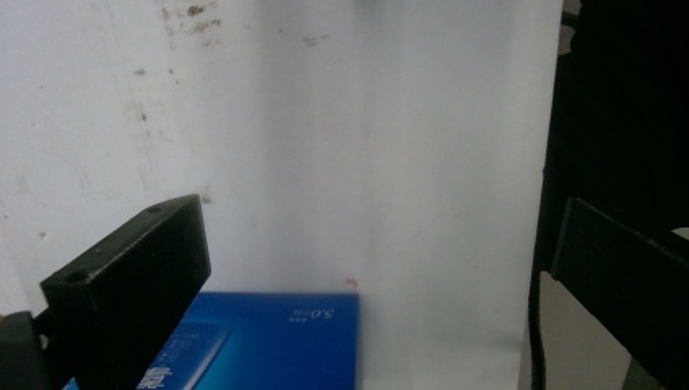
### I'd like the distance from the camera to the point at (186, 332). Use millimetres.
It's roughly 260 mm from the lens.

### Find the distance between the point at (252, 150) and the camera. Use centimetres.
That's 26.5 cm.

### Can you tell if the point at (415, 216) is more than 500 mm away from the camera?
no

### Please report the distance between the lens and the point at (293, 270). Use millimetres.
I'd estimate 295 mm.

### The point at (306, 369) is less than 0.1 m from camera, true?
no

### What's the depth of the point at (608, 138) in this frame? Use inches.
I'd say 13.4 in.

